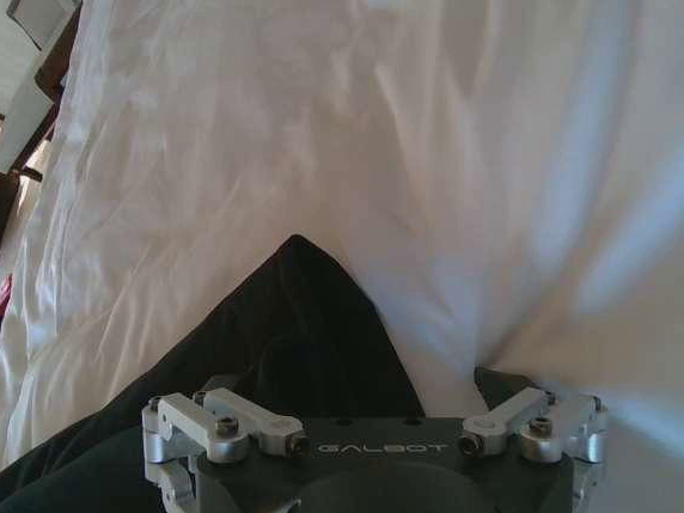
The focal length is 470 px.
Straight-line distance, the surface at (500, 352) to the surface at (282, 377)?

3.5 inches

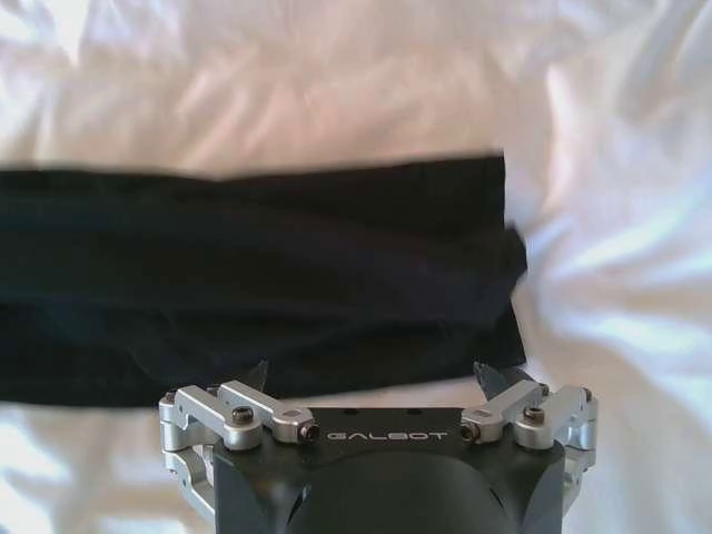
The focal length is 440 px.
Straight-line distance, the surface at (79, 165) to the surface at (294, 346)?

8.9 inches

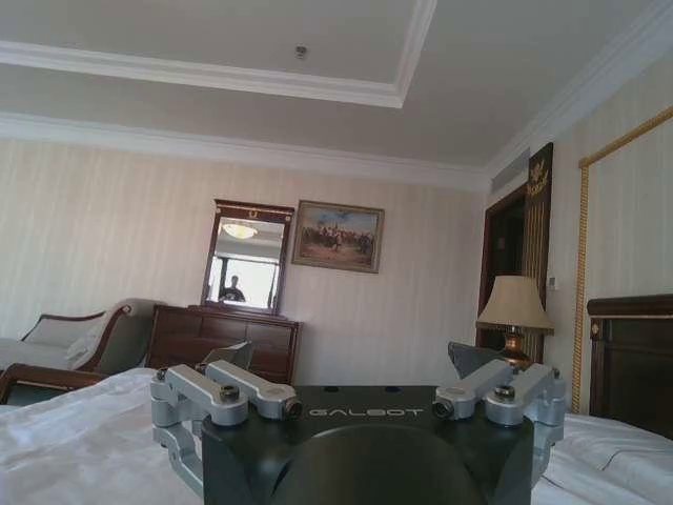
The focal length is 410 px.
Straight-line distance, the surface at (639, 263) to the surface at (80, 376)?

97.8 inches

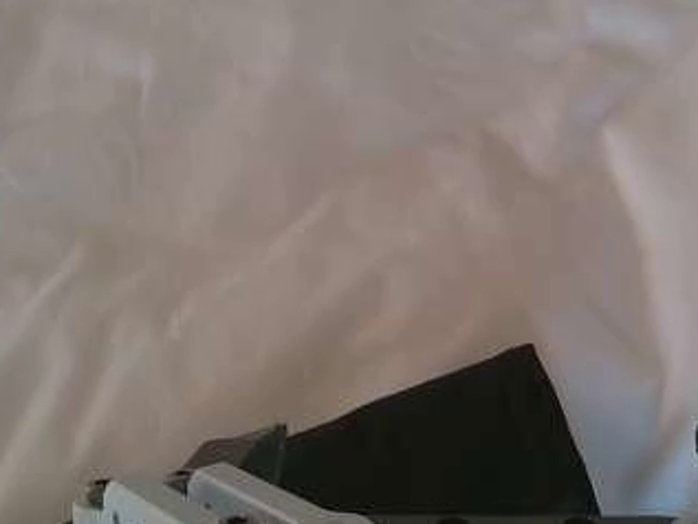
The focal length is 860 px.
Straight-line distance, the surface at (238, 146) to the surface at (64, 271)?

3.9 inches

